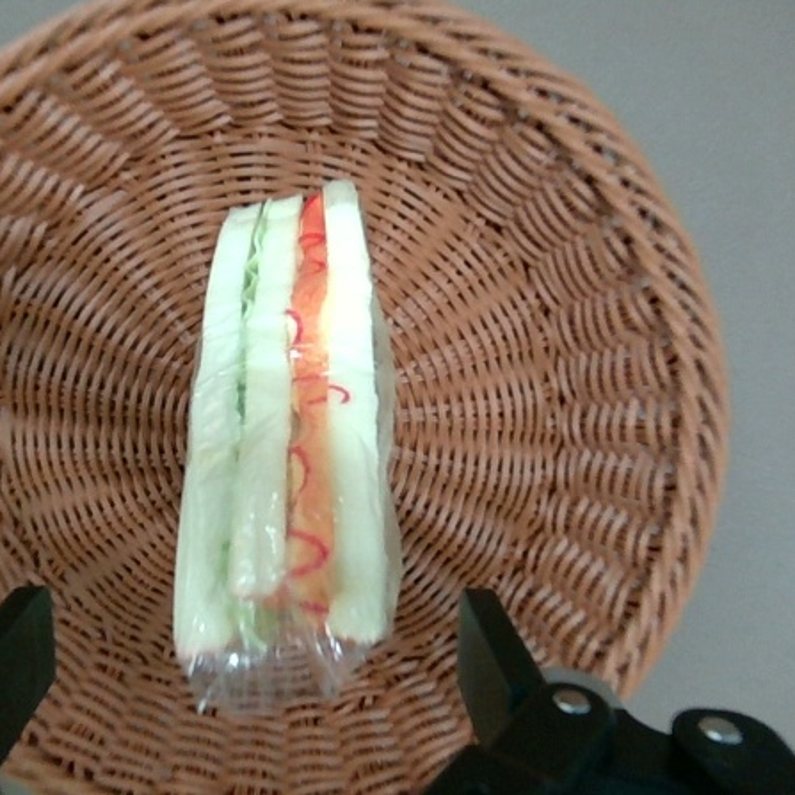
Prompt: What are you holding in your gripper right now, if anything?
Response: Nothing

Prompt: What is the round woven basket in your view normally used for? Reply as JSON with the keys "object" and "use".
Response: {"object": "round woven basket", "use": "holding or serving food and other small items"}

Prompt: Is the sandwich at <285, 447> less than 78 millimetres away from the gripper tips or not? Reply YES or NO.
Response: YES

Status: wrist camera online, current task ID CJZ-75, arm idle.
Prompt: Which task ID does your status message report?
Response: CJZ-75

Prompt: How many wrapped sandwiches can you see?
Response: One

